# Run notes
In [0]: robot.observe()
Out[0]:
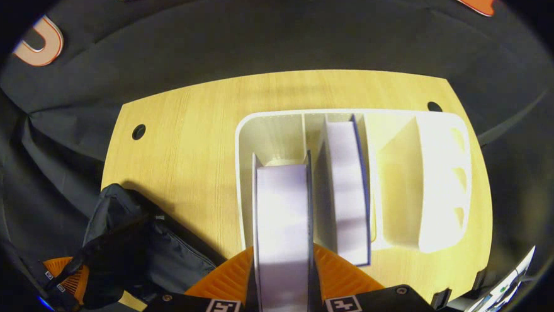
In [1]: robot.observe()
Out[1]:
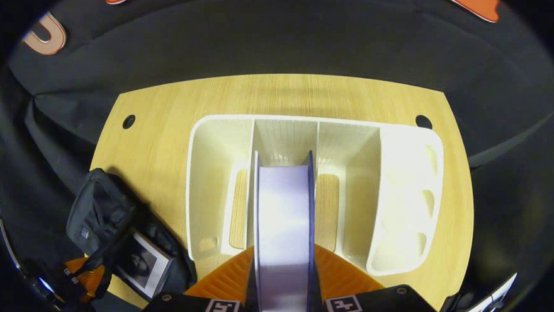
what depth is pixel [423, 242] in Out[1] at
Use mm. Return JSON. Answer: {"value_mm": 197}
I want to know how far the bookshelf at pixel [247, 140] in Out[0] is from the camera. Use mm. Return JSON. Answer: {"value_mm": 285}
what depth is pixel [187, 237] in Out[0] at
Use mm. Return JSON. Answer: {"value_mm": 364}
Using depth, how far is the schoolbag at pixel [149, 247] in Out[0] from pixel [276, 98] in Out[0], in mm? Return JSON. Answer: {"value_mm": 504}
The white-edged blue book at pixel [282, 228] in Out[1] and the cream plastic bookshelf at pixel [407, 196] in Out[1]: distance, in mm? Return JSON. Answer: {"value_mm": 198}
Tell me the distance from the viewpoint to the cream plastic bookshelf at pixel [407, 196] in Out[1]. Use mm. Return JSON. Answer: {"value_mm": 218}
